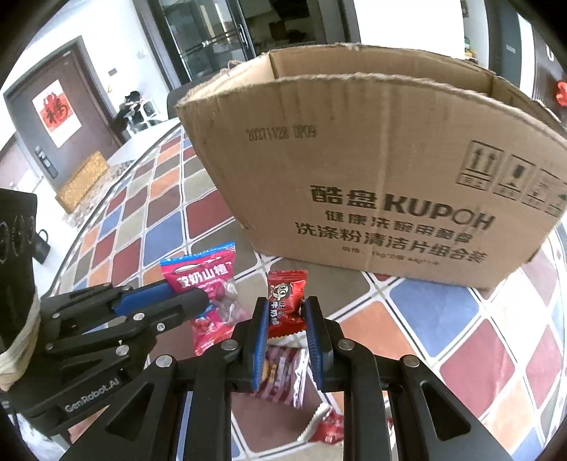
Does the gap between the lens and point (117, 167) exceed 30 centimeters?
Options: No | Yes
Yes
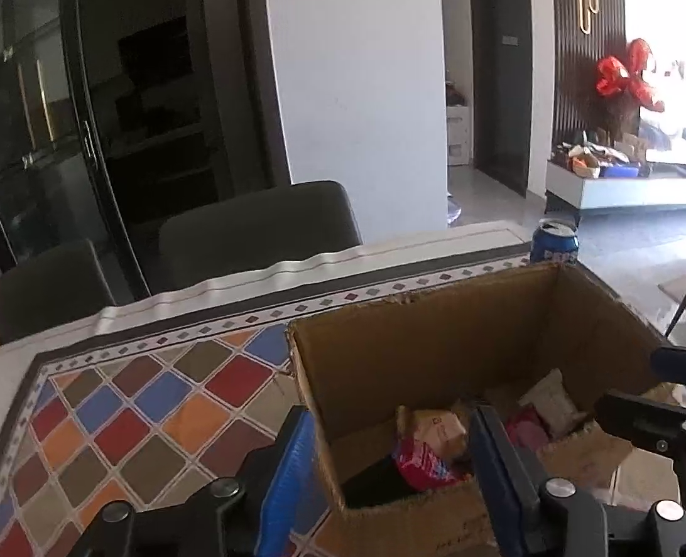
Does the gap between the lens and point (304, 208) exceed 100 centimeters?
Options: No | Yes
No
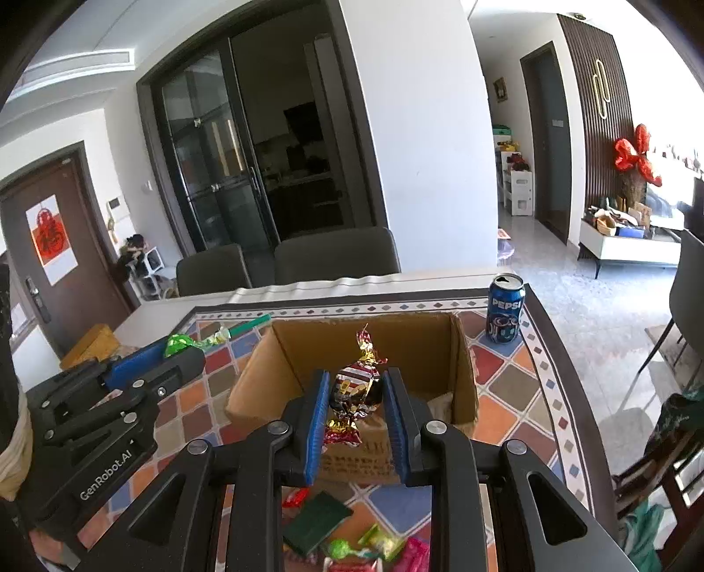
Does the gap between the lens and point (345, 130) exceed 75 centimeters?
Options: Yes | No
Yes
